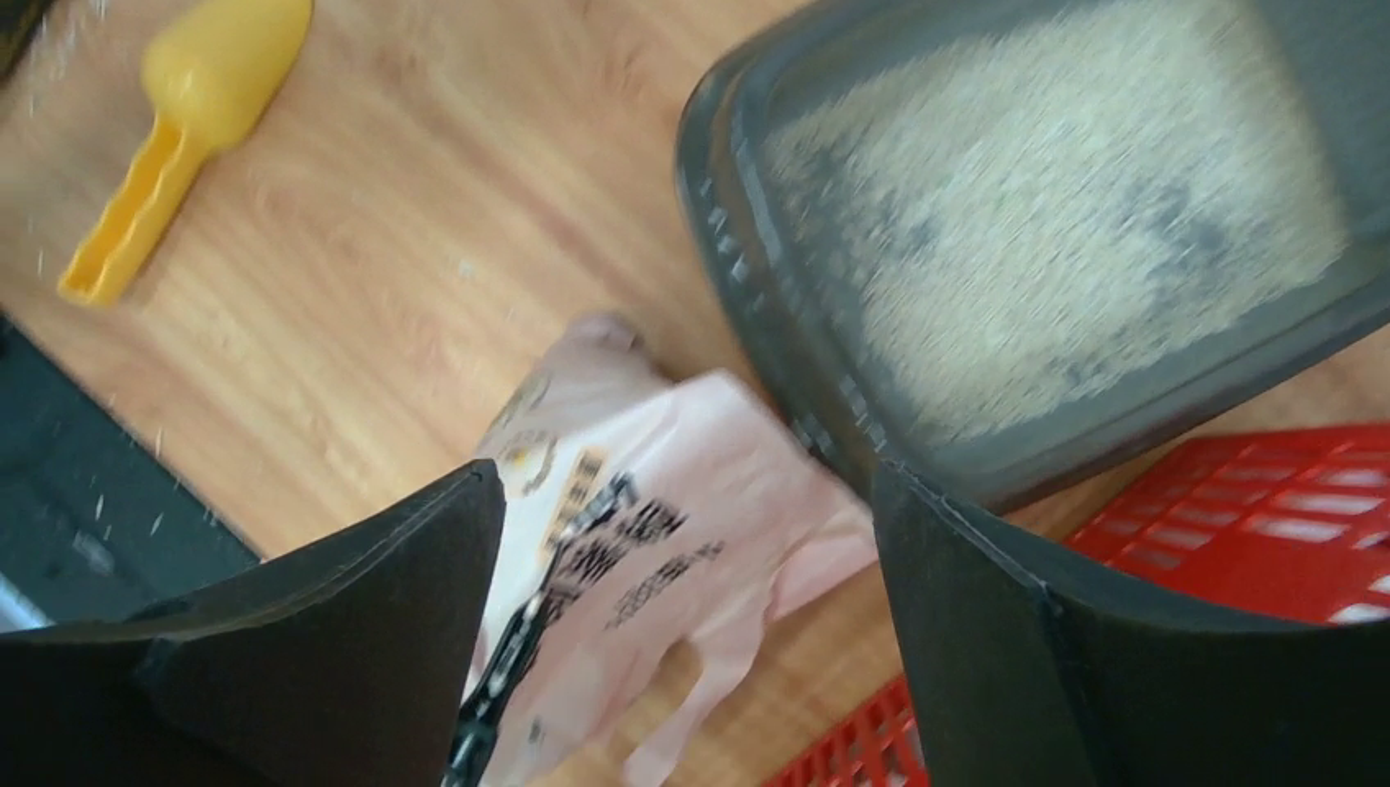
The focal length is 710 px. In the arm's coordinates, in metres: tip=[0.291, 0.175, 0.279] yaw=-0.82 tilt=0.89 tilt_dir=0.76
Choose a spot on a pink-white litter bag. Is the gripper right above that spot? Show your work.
Pink-white litter bag: pixel (731, 533)
Spot straight below the gripper: (676, 445)
Offset right in the picture ~ 0.021 m
Offset up in the picture ~ -0.037 m
Picture right, in the arm's axes = (cos(yaw), sin(yaw)) = (cos(-0.82), sin(-0.82)) = (0.682, -0.731)
Picture up, in the arm's axes = (-sin(yaw), cos(yaw)) = (0.731, 0.682)
Move = offset right * picture right + offset up * picture up = 0.021 * (0.682, -0.731) + (-0.037) * (0.731, 0.682) = (-0.013, -0.041) m
Target = tip + move = (0.291, 0.175) + (-0.013, -0.041) = (0.278, 0.134) m
Distance to move = sqrt((-0.013)**2 + (-0.041)**2) = 0.043 m
Lined up (within 0.02 m)? 0.043 >= 0.02, so no
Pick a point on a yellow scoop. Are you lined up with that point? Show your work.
Yellow scoop: pixel (218, 58)
Spot straight below the gripper: (676, 445)
Offset right in the picture ~ -0.258 m
Offset up in the picture ~ 0.207 m
Picture right, in the arm's axes = (cos(yaw), sin(yaw)) = (cos(-0.82), sin(-0.82)) = (0.682, -0.731)
Picture up, in the arm's axes = (-sin(yaw), cos(yaw)) = (0.731, 0.682)
Move = offset right * picture right + offset up * picture up = -0.258 * (0.682, -0.731) + 0.207 * (0.731, 0.682) = (-0.025, 0.330) m
Target = tip + move = (0.291, 0.175) + (-0.025, 0.330) = (0.266, 0.505) m
Distance to move = sqrt((-0.025)**2 + 0.330**2) = 0.331 m
Lined up (within 0.02 m)? 0.331 >= 0.02, so no
